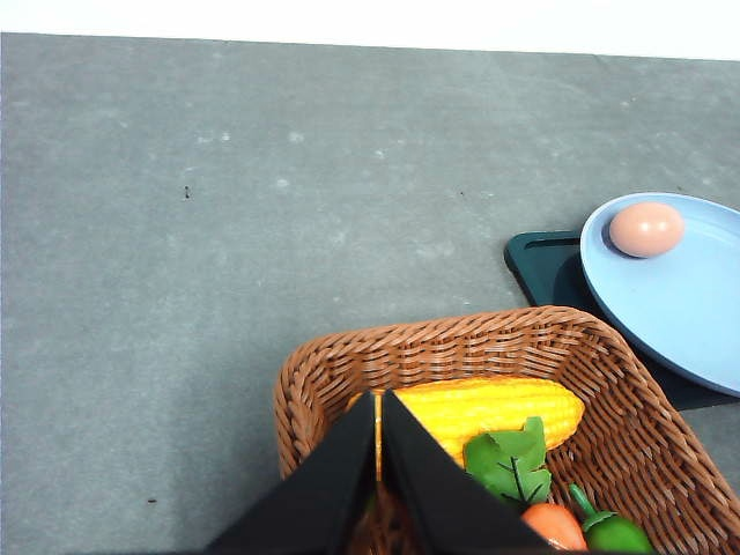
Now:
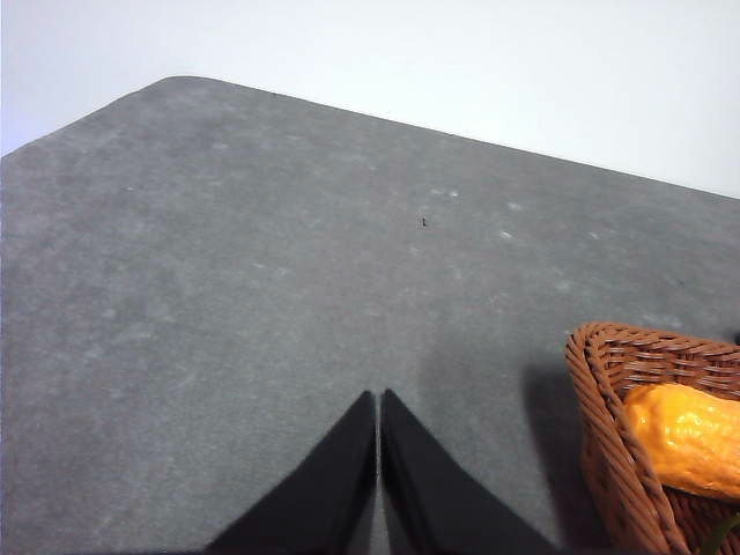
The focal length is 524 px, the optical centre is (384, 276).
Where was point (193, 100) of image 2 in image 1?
out of view
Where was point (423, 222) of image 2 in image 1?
[186, 193]
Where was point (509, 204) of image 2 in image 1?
[290, 134]
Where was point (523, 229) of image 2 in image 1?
[302, 169]
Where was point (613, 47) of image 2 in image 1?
out of view
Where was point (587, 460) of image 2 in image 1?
hidden
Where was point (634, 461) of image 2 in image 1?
hidden
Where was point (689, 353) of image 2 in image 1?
[408, 343]
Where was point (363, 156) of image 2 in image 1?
[113, 109]
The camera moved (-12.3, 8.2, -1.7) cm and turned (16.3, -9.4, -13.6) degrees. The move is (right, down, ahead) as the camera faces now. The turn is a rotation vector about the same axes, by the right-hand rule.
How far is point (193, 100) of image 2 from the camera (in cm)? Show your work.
Match in image 1: out of view, so can't triangulate
Estimated depth ≈ 64.2 cm
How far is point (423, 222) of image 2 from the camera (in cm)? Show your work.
Match in image 1: (186, 193)
Lens distortion: small
Corrected for the turn = (186, 193) rotated by (-16.3, 9.4, 13.6) degrees = (287, 310)
Disparity in x = 287 - 423 = -136 px
Pixels from centre = 287 - 384 = -97 px
Depth = (focal length * move right - pixels from centre * move ahead) / disparity = (524 * (-12.3) - (-97) * (-1.7)) / (-136) = (-6445.2 - 164.9) / (-136) = -6610.1 / (-136) = 48.6 cm
